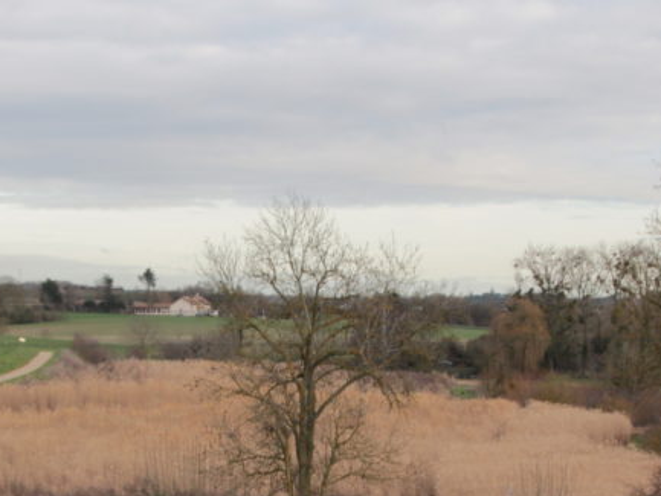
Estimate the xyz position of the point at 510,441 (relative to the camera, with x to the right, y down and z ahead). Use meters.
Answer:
(8.43, 9.13, 52.00)

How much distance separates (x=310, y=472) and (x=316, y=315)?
15.8 ft

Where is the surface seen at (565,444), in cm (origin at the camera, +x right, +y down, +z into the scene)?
(1106, 932, 5246)

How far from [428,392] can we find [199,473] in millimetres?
34292

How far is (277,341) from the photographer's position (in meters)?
34.1

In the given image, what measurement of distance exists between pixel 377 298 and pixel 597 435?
27.4m

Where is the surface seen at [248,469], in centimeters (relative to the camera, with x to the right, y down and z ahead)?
(-279, 749, 3671)

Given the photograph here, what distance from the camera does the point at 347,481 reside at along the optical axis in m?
37.7

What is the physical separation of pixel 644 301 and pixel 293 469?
1164 centimetres

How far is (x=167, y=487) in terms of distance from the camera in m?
33.2

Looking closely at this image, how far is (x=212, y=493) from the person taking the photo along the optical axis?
33.2m

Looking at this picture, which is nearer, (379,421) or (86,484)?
(86,484)

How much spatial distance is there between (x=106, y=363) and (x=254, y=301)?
41.8m

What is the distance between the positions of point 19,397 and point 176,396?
28.1ft

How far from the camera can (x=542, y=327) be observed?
8042 centimetres

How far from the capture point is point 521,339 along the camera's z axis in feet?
263

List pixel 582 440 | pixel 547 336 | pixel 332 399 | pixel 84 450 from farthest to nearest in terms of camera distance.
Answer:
pixel 547 336 → pixel 582 440 → pixel 84 450 → pixel 332 399

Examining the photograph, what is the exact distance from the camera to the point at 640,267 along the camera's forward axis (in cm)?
3765

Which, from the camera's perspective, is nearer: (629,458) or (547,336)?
(629,458)

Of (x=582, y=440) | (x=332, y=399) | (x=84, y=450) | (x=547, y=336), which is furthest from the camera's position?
(x=547, y=336)

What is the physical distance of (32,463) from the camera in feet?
130

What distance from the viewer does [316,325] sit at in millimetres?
33757

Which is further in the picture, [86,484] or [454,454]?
[454,454]
